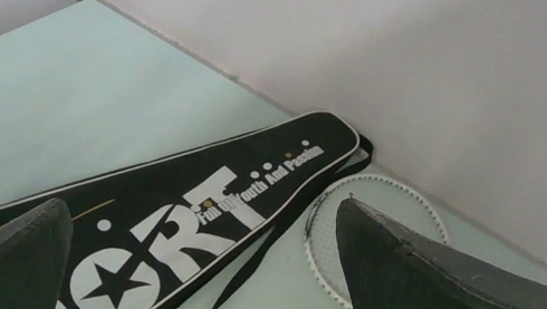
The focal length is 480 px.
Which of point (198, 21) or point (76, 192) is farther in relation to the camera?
point (198, 21)

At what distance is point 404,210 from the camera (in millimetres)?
725

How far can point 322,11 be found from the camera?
71.4 centimetres

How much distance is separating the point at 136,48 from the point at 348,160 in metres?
0.426

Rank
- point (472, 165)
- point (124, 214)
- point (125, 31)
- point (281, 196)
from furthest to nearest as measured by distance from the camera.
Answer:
point (125, 31) > point (472, 165) > point (281, 196) > point (124, 214)

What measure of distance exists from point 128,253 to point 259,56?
0.412 m

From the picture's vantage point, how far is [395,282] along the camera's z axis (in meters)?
0.107

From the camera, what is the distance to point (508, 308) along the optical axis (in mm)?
73

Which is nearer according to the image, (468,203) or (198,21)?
(468,203)

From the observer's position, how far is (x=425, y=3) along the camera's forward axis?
63.6cm

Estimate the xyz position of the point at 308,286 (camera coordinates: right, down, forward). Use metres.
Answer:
(0.040, 0.160, 0.598)

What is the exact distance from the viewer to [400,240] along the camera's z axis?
109 mm

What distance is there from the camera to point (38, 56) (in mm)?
770

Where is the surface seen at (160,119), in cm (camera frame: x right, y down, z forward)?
(-17.8, -5.4, 73.6)

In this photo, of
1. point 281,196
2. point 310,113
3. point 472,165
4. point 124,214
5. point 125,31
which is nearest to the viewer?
point 124,214

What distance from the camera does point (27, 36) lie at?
0.800 meters

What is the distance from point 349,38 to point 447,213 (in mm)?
294

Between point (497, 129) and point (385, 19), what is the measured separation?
205 millimetres

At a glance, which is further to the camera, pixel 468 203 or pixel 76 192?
pixel 468 203

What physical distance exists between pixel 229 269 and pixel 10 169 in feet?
1.056

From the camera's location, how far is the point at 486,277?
0.296 ft

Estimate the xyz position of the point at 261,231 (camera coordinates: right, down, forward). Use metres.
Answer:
(-0.017, 0.098, 0.619)

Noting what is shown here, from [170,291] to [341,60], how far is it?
0.420 metres
